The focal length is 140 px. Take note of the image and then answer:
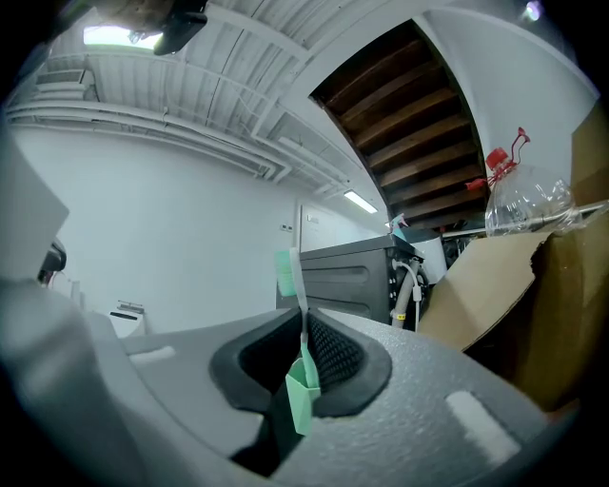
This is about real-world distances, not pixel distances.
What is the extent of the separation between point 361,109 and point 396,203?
3.632 ft

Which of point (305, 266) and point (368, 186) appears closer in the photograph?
point (305, 266)

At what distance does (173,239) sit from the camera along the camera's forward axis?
1.250 m

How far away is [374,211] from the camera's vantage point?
3.057 m

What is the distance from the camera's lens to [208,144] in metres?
1.336

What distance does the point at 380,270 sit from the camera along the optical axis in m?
0.302

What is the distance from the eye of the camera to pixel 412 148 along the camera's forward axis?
107.1 cm

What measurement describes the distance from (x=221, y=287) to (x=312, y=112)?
2157 mm

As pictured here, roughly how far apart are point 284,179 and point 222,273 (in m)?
1.762

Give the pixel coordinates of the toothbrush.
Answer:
(303, 327)

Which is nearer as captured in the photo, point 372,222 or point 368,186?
point 368,186

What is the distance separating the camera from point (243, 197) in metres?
1.840

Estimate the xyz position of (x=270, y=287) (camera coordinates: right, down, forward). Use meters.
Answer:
(-0.468, 0.654, 1.849)

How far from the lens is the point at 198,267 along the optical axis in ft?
4.493

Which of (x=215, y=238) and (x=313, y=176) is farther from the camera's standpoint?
(x=313, y=176)

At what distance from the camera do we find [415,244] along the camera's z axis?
2.650ft

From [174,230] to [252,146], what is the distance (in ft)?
4.399

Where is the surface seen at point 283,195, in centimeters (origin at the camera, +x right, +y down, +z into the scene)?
(-36.3, -71.5, 225.8)
